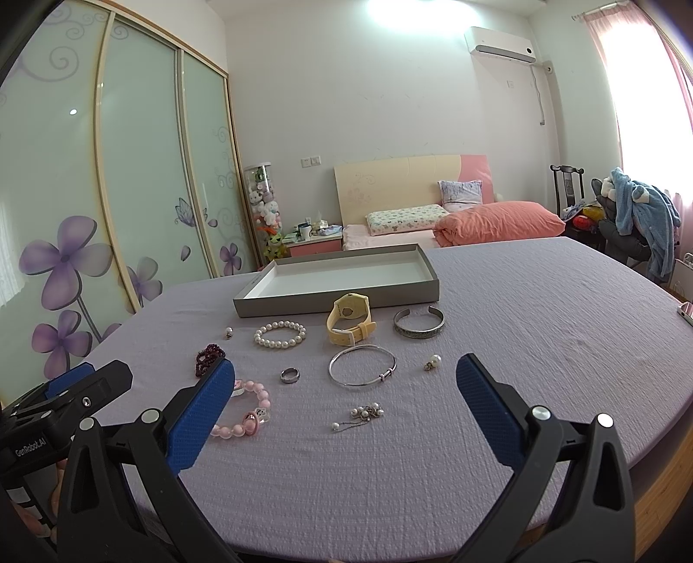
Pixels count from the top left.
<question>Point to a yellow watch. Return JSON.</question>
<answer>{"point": [349, 318]}</answer>
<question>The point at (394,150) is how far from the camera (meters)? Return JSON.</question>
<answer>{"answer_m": 2.206}</answer>
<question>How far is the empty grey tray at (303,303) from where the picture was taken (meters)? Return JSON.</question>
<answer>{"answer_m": 0.397}</answer>
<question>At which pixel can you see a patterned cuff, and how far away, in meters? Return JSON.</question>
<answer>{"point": [418, 323], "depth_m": 0.336}</answer>
